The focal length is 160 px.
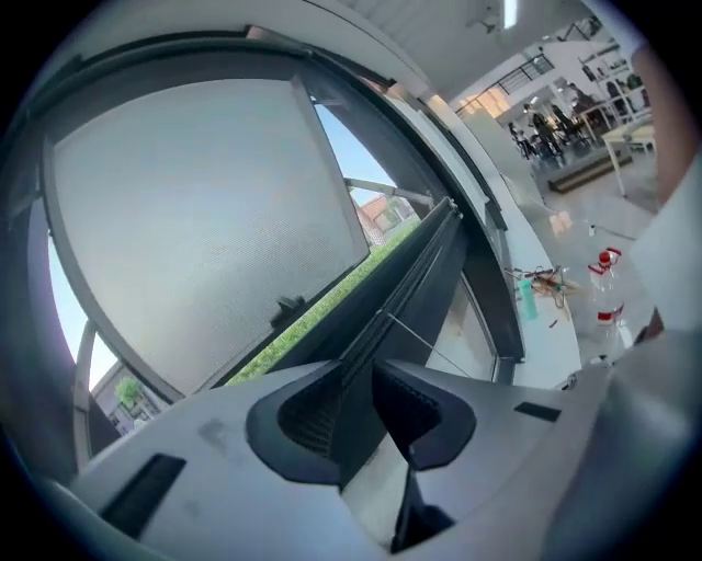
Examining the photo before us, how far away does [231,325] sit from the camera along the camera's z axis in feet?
1.17

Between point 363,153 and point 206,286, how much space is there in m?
0.59

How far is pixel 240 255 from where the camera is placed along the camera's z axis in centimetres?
37.0

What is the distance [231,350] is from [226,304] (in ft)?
0.40

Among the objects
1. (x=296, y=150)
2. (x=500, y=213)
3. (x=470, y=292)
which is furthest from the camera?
(x=500, y=213)

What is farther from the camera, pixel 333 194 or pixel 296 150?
pixel 333 194

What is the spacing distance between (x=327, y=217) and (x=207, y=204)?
35.8 cm

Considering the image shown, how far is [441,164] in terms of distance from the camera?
35.9cm

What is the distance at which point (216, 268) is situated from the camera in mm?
330

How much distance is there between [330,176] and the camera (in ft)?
1.76

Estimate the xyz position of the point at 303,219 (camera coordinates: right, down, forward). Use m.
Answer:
(-0.156, -0.188, 0.486)

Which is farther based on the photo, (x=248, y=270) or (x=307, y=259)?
(x=307, y=259)

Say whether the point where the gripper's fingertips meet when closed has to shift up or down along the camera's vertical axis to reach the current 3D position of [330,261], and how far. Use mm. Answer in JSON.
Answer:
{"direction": "up", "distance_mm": 118}

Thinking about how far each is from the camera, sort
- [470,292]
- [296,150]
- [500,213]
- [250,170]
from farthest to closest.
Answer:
[500,213]
[470,292]
[296,150]
[250,170]

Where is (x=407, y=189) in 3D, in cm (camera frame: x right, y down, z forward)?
(16.2, -27.4, 44.9)

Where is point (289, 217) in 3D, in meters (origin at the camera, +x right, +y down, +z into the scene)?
(-0.190, -0.185, 0.454)

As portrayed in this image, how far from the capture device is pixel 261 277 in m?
0.41

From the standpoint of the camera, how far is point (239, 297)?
14.63 inches

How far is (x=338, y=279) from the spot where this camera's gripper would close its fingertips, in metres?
0.47

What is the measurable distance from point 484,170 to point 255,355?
273.6 centimetres

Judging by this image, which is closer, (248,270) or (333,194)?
(248,270)

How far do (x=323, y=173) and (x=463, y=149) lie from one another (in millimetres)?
2067

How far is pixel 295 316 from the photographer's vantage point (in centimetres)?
45.8

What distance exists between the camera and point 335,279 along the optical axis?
0.57m

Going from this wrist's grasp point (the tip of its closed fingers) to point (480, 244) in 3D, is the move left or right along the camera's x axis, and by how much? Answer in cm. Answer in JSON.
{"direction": "right", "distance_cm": 37.0}

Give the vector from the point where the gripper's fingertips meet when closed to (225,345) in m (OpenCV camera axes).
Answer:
(-0.330, 0.112, 0.231)

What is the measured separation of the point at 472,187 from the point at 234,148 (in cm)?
188.5
